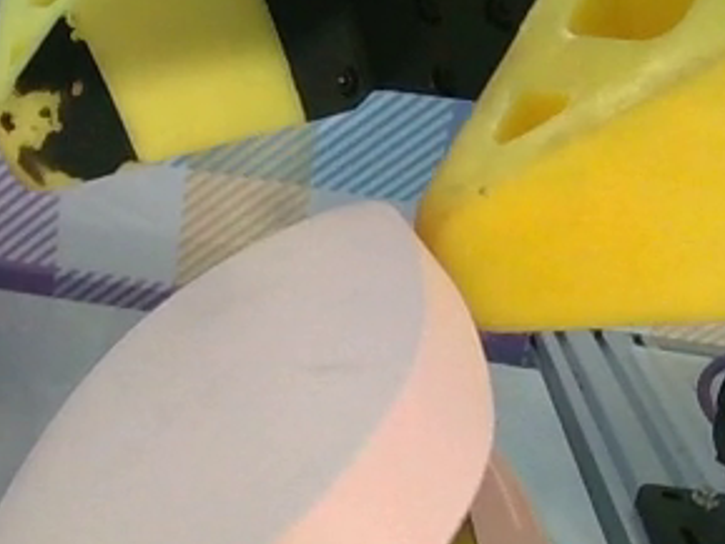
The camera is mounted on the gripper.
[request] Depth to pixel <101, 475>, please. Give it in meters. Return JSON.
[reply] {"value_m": 0.070}
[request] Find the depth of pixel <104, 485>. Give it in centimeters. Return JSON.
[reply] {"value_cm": 6.8}
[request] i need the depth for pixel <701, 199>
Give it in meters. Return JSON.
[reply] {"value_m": 0.085}
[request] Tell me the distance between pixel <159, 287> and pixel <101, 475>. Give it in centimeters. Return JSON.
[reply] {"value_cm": 66.2}
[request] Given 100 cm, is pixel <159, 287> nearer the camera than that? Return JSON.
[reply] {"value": true}
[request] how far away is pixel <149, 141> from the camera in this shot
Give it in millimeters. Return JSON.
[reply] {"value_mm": 159}
